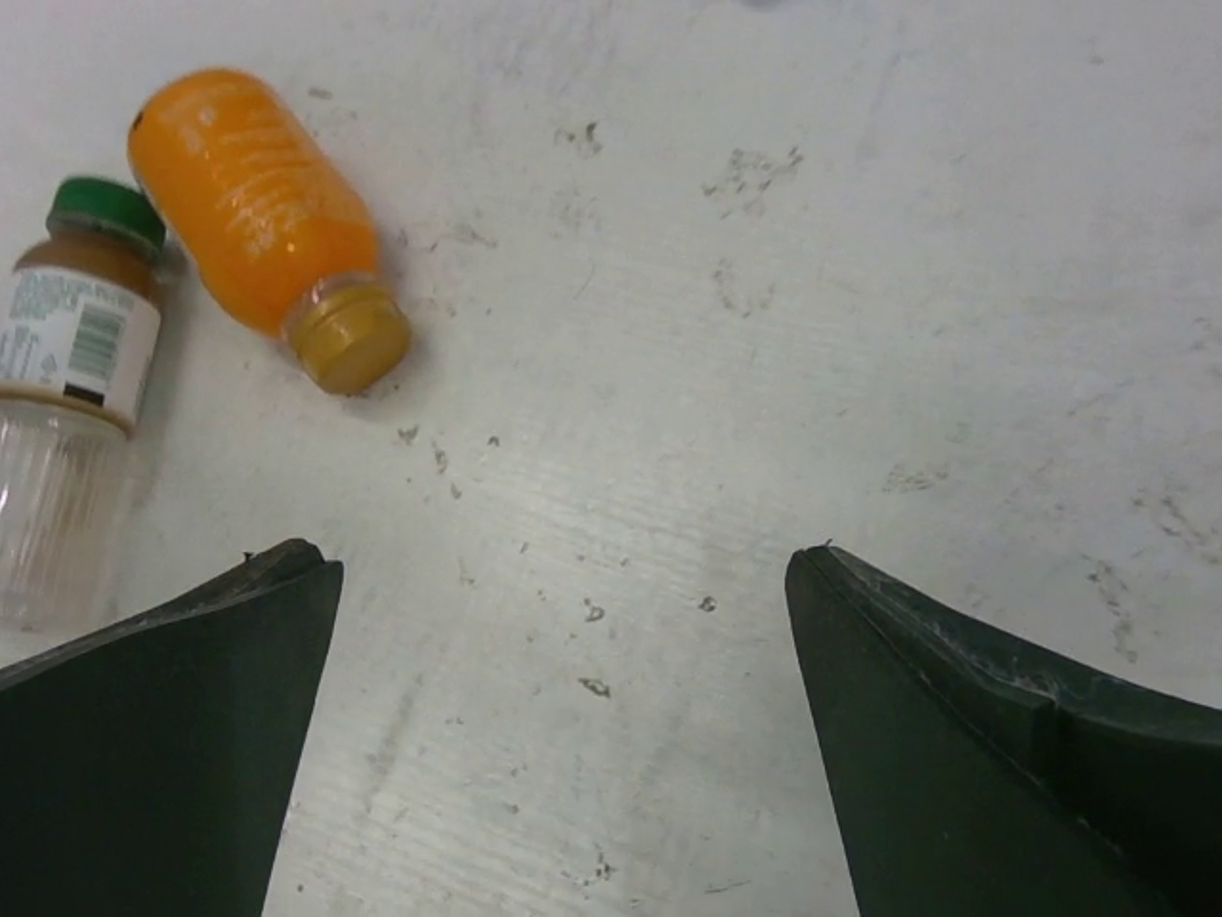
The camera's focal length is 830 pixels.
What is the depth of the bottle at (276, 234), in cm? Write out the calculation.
Actual span ≈ 12.3 cm
Edge pixels: (162, 90), (385, 372)
Span in the image = sqrt((385 - 162)^2 + (372 - 90)^2) = 360 px
Distance = focal length * actual span / span in the image = 830 * 12.3 / 360 = 28.4 cm
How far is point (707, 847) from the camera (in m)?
0.248
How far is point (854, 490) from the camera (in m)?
0.268
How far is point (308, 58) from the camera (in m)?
0.367
